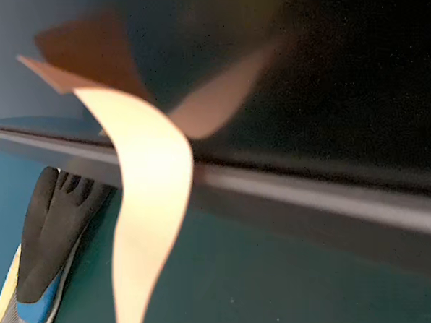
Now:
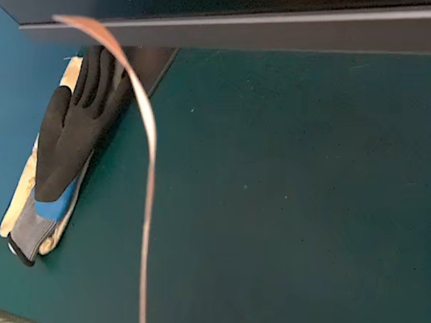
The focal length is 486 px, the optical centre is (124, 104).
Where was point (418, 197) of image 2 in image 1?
out of view
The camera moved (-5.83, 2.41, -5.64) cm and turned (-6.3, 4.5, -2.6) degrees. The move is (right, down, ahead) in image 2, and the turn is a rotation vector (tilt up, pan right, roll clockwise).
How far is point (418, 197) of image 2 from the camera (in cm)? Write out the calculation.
Same point in image 1: out of view, so can't triangulate
Depth ≈ 29.4 cm
